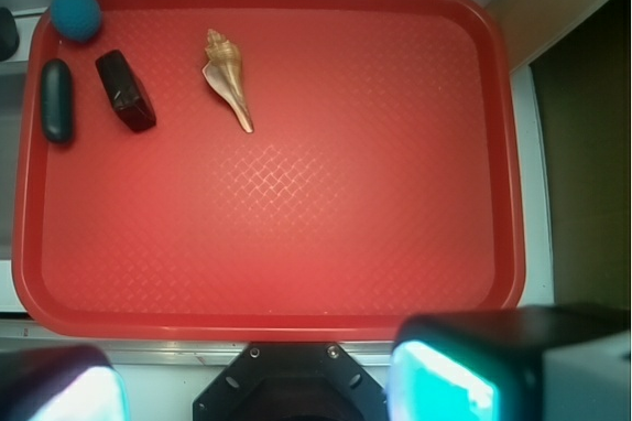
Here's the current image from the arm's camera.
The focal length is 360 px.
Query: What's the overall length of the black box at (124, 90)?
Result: 6.1 centimeters.
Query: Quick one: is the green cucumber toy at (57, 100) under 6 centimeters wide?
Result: Yes.
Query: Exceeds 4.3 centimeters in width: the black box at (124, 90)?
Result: No.
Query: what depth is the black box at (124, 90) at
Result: 25.8 centimeters.
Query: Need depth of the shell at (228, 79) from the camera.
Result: 28.3 centimeters.
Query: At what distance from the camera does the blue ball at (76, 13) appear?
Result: 27.5 centimeters.
